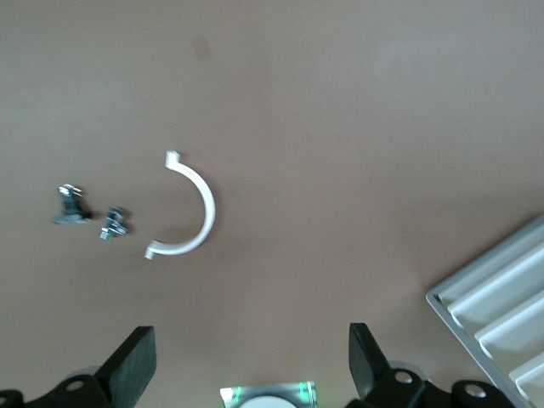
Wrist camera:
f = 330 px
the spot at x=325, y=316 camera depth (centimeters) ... 62
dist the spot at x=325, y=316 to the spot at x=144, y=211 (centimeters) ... 38
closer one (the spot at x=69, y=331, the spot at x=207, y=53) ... spot at x=207, y=53
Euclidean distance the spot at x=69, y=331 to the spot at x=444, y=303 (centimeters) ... 70
